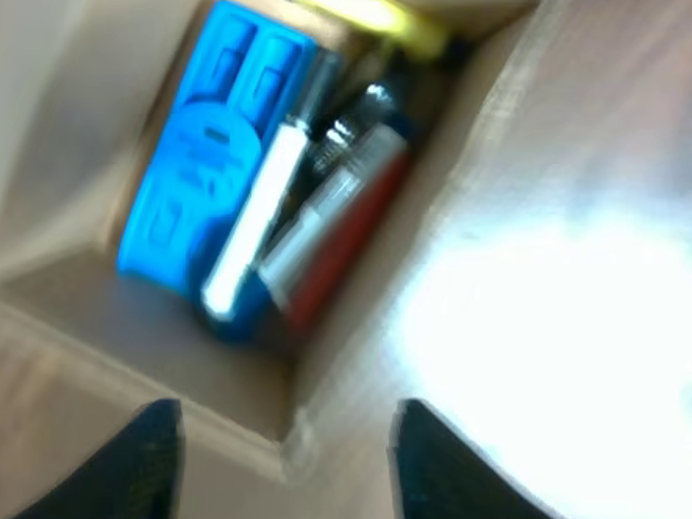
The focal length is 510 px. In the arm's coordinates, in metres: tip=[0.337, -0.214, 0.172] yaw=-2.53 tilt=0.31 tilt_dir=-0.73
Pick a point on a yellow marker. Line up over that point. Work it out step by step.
Yellow marker: at (366, 10)
Spot straight below the gripper: (304, 266)
Gap right in the image ≈ 0.026 m
Gap up in the image ≈ 0.121 m
Image right, in the arm's axes = (cos(yaw), sin(yaw)) = (cos(-2.53), sin(-2.53)) = (-0.819, -0.574)
Image up, in the arm's axes = (-sin(yaw), cos(yaw)) = (0.574, -0.819)
Move = gap right · image right + gap up · image up = 0.026 · (-0.819, -0.574) + 0.121 · (0.574, -0.819) = (0.048, -0.114) m
Goal = tip + move = (0.337, -0.214) + (0.048, -0.114) = (0.385, -0.328) m
Distance to move = √(0.048² + (-0.114)²) = 0.124 m
Lined up before the move (within 0.02 m)? 0.124 ≥ 0.02, so no
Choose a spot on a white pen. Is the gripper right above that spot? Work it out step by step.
White pen: at (256, 216)
Spot straight below the gripper: (304, 266)
Gap right in the image ≈ -0.023 m
Gap up in the image ≈ 0.026 m
Image right, in the arm's axes = (cos(yaw), sin(yaw)) = (cos(-2.53), sin(-2.53)) = (-0.819, -0.574)
Image up, in the arm's axes = (-sin(yaw), cos(yaw)) = (0.574, -0.819)
Move = gap right · image right + gap up · image up = -0.023 · (-0.819, -0.574) + 0.026 · (0.574, -0.819) = (0.034, -0.008) m
Goal = tip + move = (0.337, -0.214) + (0.034, -0.008) = (0.371, -0.222) m
Distance to move = √(0.034² + (-0.008)²) = 0.035 m
Lined up (within 0.02 m)? 0.035 ≥ 0.02, so no
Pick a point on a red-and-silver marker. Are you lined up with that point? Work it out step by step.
Red-and-silver marker: at (335, 236)
Spot straight below the gripper: (304, 266)
Gap right in the image ≈ 0.015 m
Gap up in the image ≈ 0.016 m
Image right, in the arm's axes = (cos(yaw), sin(yaw)) = (cos(-2.53), sin(-2.53)) = (-0.819, -0.574)
Image up, in the arm's axes = (-sin(yaw), cos(yaw)) = (0.574, -0.819)
Move = gap right · image right + gap up · image up = 0.015 · (-0.819, -0.574) + 0.016 · (0.574, -0.819) = (-0.003, -0.022) m
Goal = tip + move = (0.337, -0.214) + (-0.003, -0.022) = (0.334, -0.236) m
Distance to move = √((-0.003)² + (-0.022)²) = 0.022 m
Lined up (within 0.02 m)? 0.022 ≥ 0.02, so no
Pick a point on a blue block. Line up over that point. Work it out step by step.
Blue block: at (189, 169)
Spot straight below the gripper: (304, 266)
Gap right in the image ≈ -0.056 m
Gap up in the image ≈ 0.048 m
Image right, in the arm's axes = (cos(yaw), sin(yaw)) = (cos(-2.53), sin(-2.53)) = (-0.819, -0.574)
Image up, in the arm's axes = (-sin(yaw), cos(yaw)) = (0.574, -0.819)
Move = gap right · image right + gap up · image up = -0.056 · (-0.819, -0.574) + 0.048 · (0.574, -0.819) = (0.073, -0.007) m
Goal = tip + move = (0.337, -0.214) + (0.073, -0.007) = (0.410, -0.221) m
Distance to move = √(0.073² + (-0.007)²) = 0.073 m
Lined up before the move (within 0.02 m)? 0.073 ≥ 0.02, so no
